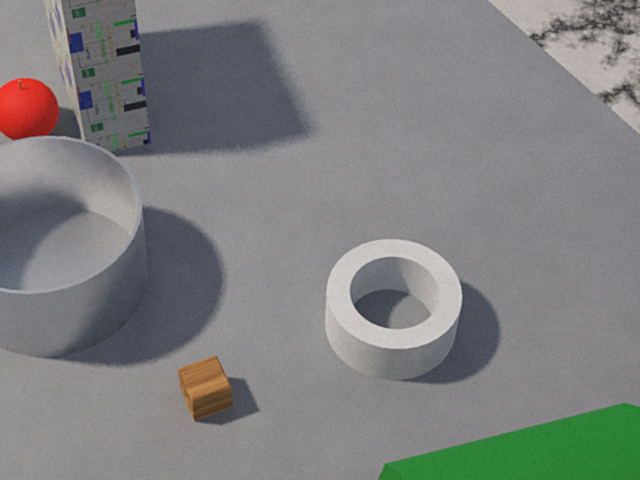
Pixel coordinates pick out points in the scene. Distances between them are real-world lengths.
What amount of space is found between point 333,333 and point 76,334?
0.215 m

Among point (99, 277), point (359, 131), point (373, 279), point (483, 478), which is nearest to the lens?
point (483, 478)

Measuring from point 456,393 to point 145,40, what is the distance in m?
0.516

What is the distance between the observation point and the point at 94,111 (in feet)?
3.868

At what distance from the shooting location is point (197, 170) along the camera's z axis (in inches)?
47.93

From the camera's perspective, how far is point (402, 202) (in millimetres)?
1200

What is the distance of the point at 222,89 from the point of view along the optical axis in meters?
1.285

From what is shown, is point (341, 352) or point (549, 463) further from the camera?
point (341, 352)

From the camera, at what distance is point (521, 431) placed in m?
0.570

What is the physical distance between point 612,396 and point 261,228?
1.141 feet

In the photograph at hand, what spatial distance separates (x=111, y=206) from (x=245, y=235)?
12.4 centimetres

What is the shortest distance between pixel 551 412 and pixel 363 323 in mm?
174

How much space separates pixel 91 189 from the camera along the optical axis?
45.37 inches

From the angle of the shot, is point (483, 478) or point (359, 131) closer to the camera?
point (483, 478)

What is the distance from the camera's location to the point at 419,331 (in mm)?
1051

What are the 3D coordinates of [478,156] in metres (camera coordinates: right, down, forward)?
(0.154, -0.081, 1.238)

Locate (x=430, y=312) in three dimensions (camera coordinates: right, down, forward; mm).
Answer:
(97, 64, 1121)

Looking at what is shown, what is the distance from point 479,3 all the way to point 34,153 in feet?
1.726

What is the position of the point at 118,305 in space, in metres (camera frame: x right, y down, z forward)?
(-0.170, 0.055, 1.075)

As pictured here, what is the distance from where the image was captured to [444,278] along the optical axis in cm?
108.6

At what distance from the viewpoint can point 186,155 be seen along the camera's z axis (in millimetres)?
1229

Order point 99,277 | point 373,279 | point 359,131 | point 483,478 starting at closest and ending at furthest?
point 483,478 → point 99,277 → point 373,279 → point 359,131
